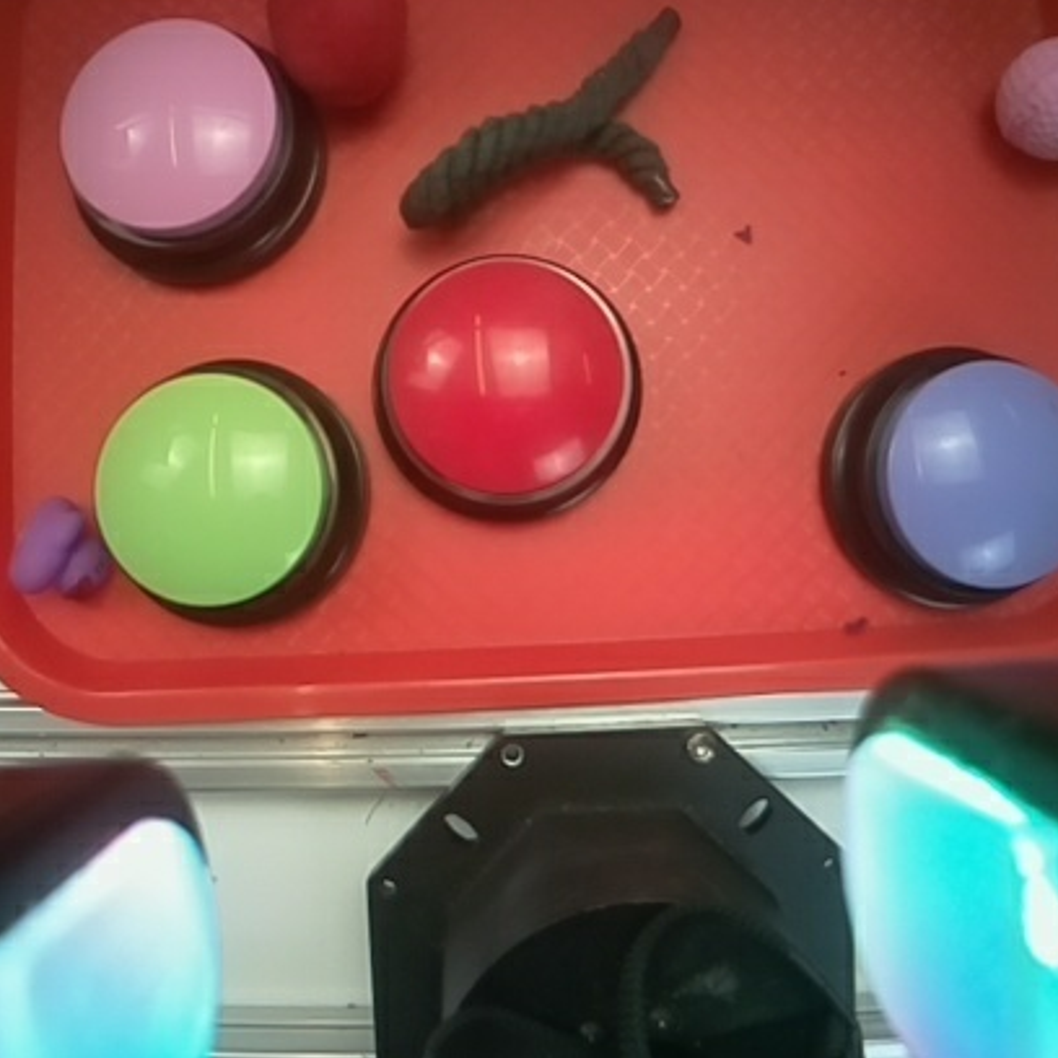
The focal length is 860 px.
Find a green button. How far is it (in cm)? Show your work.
Pixel: (216, 491)
Opposite edges: (127, 573), (292, 408)
Span in the image = √((292 − 127)² + (573 − 408)²) = 233 px
Physical span ≈ 7.1 cm
Depth = focal length × physical span ÷ span in the image = 860 × 7.1 ÷ 233 = 26.2 cm
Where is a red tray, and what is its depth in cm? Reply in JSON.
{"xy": [862, 3], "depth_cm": 30.4}
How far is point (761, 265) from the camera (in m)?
0.297
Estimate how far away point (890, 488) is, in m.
0.260
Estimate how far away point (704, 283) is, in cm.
29.6
